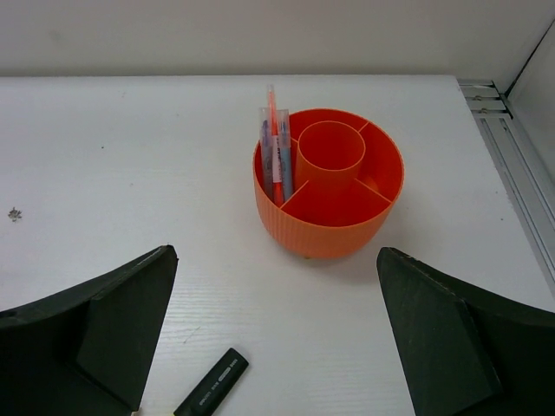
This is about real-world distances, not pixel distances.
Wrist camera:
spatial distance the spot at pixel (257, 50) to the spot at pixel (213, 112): 12.0cm
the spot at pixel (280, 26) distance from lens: 49.0cm
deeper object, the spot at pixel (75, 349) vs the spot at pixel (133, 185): the spot at pixel (133, 185)
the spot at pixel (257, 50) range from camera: 52.4cm
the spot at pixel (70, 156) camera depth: 46.0cm
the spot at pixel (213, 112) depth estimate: 50.5cm
